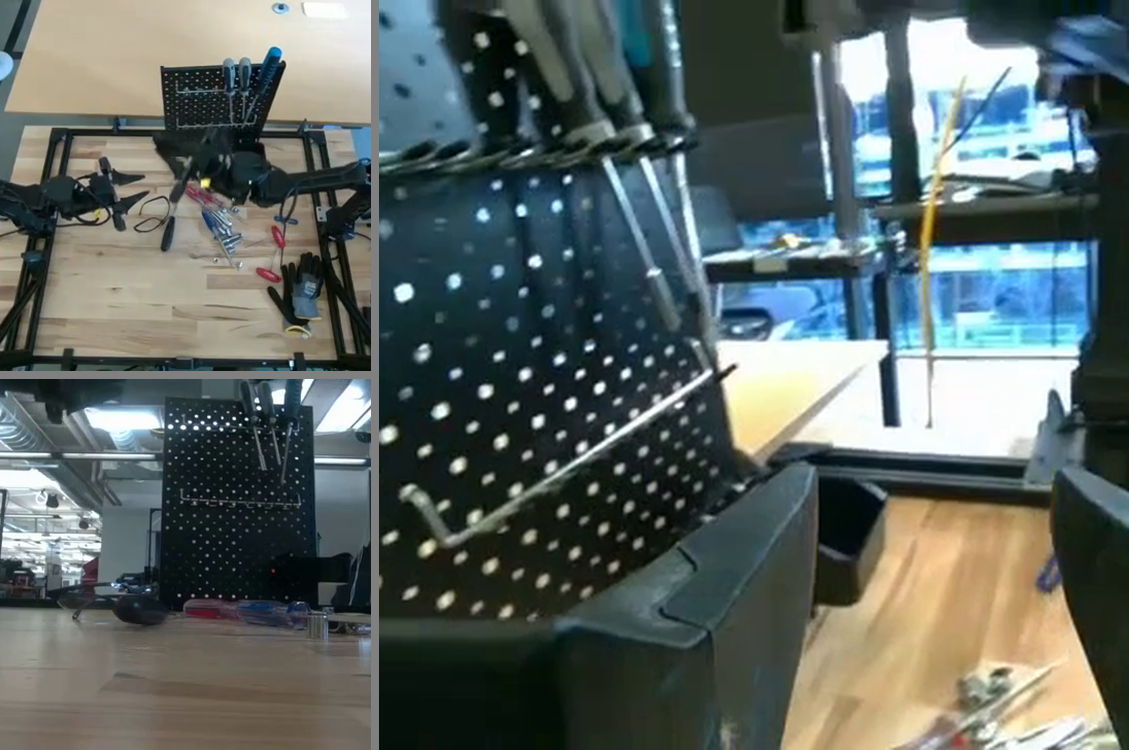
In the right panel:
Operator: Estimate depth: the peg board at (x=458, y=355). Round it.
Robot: around 31 centimeters
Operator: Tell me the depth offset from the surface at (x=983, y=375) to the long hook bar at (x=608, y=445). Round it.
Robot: around -276 centimeters
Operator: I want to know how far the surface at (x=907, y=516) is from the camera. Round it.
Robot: around 67 centimeters
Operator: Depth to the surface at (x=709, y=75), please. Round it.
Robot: around 342 centimeters
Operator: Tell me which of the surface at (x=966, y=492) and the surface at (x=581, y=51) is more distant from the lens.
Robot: the surface at (x=966, y=492)
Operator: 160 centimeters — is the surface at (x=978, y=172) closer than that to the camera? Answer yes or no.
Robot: yes
